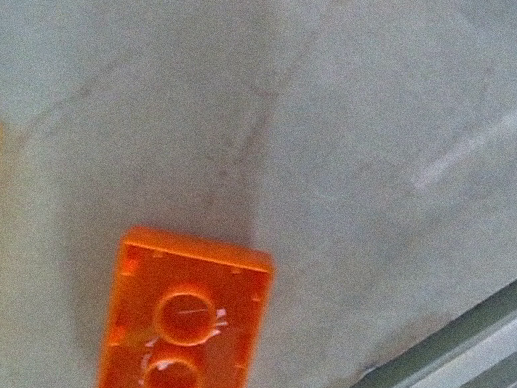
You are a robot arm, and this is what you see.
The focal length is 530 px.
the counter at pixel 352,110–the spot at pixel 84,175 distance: 60 millimetres
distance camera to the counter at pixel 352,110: 114 millimetres
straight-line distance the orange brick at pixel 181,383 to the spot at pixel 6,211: 53 millimetres
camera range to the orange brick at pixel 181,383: 116 millimetres
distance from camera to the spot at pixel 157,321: 110 millimetres
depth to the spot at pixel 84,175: 116 millimetres
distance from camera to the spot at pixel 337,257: 122 millimetres
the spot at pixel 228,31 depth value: 111 millimetres
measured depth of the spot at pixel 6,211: 118 millimetres
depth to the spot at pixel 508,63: 113 millimetres
